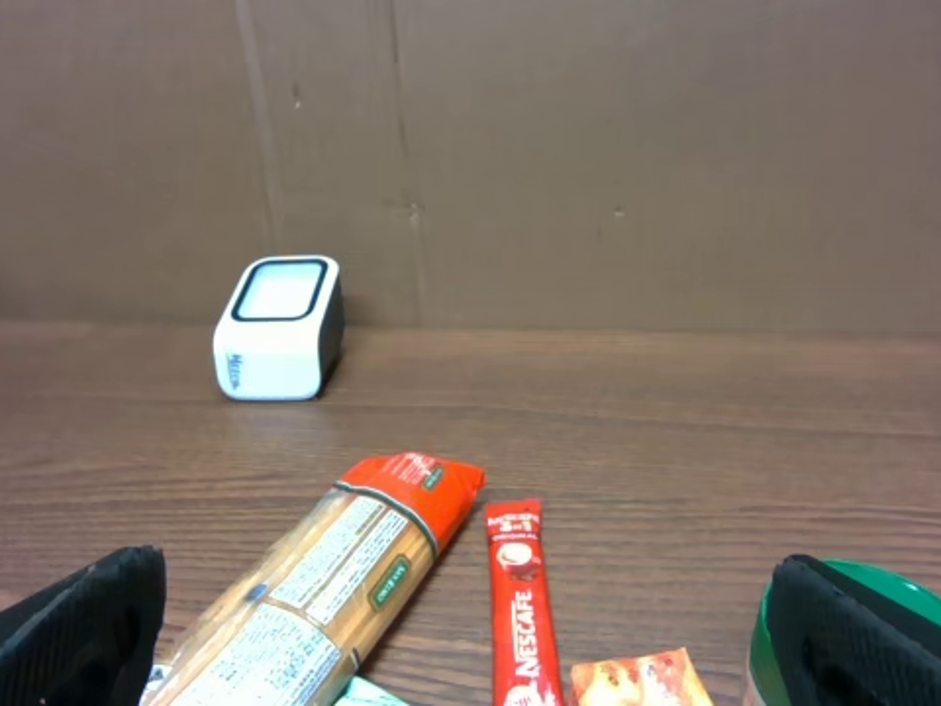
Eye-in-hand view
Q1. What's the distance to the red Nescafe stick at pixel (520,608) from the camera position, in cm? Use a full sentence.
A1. The z-distance from the camera to the red Nescafe stick at pixel (520,608) is 30.8 centimetres.

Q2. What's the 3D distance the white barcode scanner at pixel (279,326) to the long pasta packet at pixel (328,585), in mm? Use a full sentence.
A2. Going straight from the white barcode scanner at pixel (279,326) to the long pasta packet at pixel (328,585) covers 273 millimetres.

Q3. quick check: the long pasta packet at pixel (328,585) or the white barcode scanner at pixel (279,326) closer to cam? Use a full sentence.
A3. Of the white barcode scanner at pixel (279,326) and the long pasta packet at pixel (328,585), the one nearer the lens is the long pasta packet.

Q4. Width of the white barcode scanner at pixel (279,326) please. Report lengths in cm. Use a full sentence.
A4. To fit around the white barcode scanner at pixel (279,326), the fingers should spread 10.7 centimetres.

